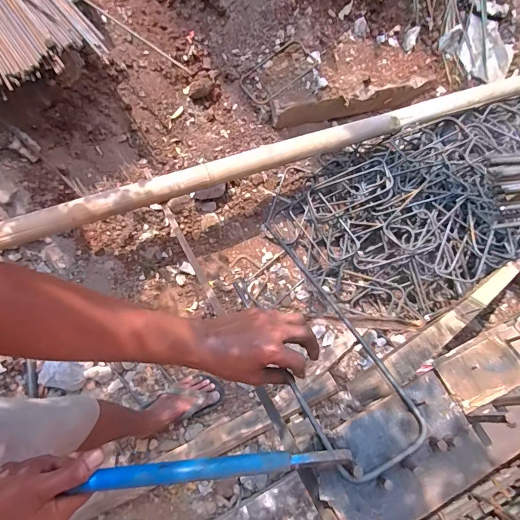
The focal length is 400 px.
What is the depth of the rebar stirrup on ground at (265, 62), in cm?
124.6
